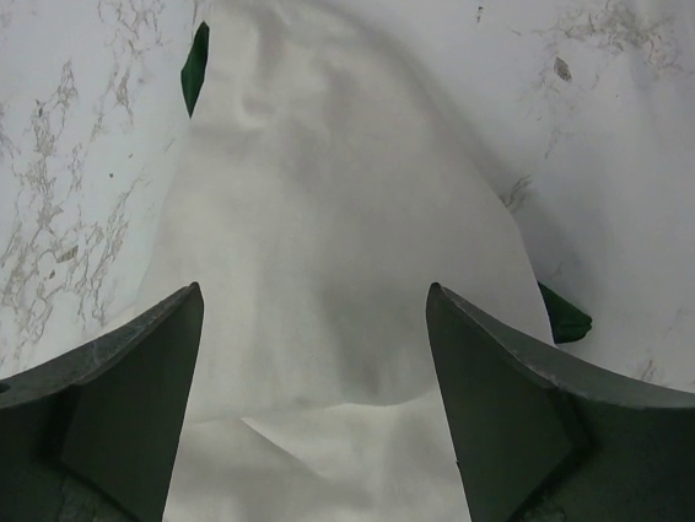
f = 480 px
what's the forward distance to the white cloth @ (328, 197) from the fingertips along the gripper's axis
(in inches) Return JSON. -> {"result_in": 2.4}
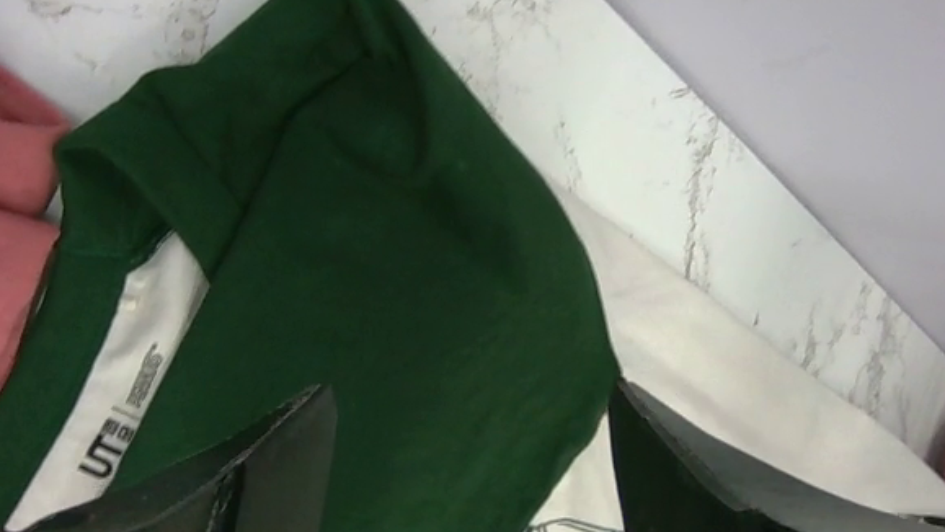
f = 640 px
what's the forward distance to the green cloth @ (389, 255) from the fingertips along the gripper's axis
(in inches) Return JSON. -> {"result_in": 4.7}
